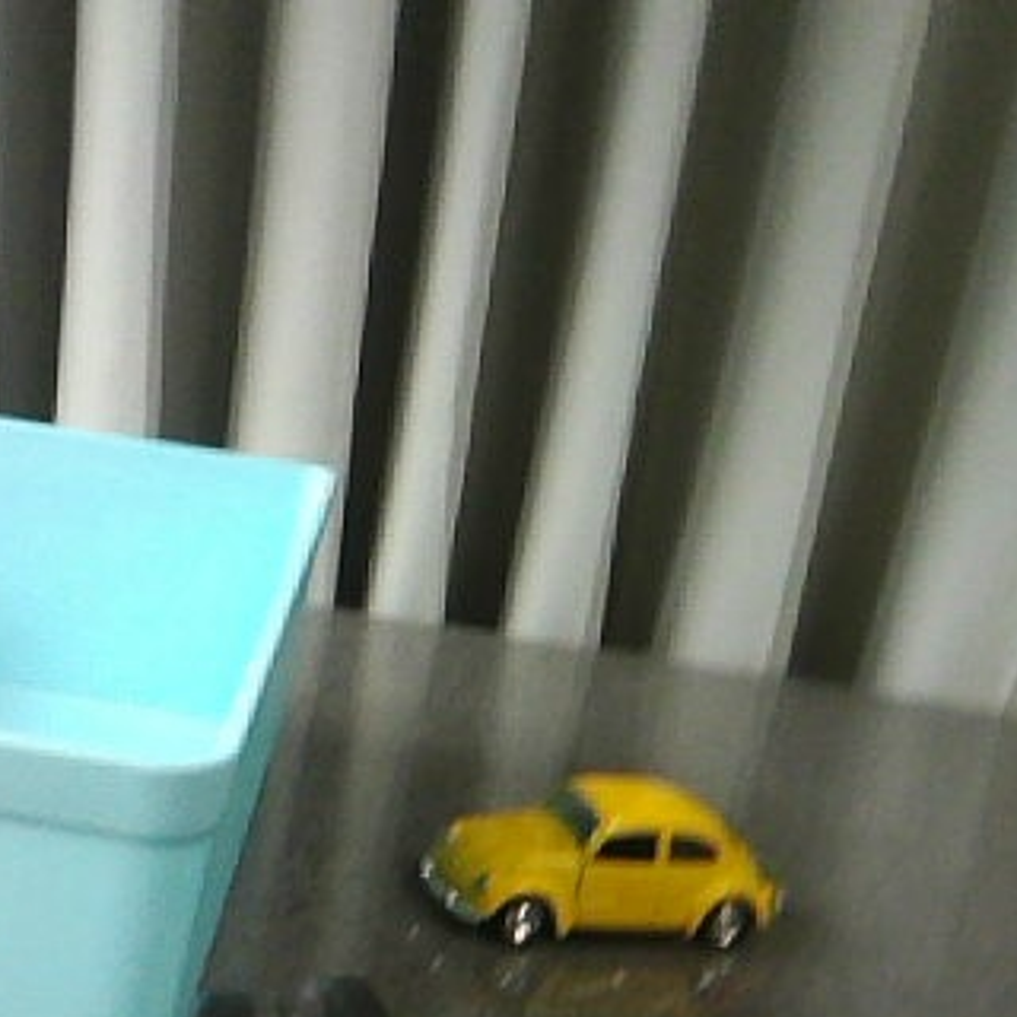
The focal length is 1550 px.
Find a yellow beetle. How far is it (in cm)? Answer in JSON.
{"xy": [624, 850], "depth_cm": 46.3}
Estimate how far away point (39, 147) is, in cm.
78.4
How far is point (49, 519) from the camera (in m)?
0.583
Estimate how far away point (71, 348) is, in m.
0.786
